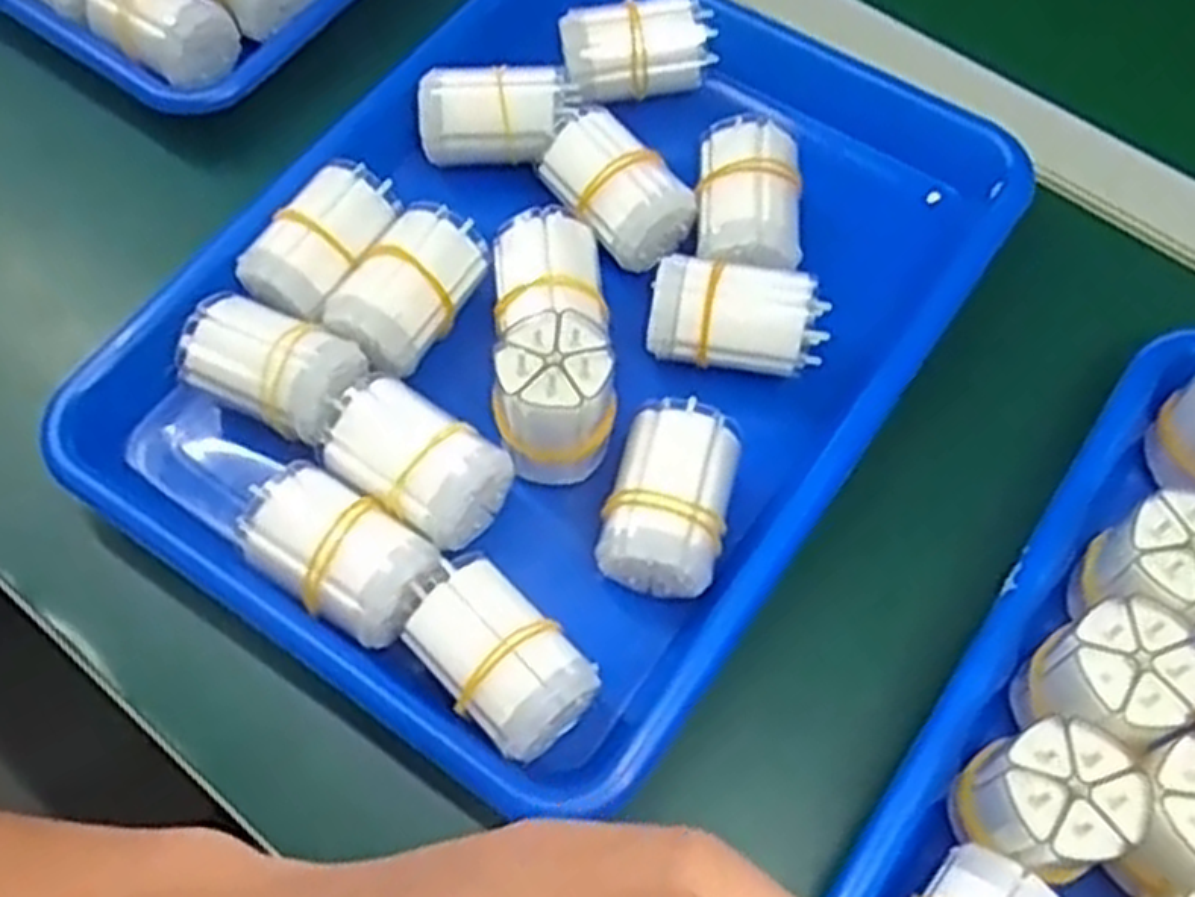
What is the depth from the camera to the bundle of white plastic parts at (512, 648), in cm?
35.9
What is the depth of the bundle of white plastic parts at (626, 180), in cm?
44.7
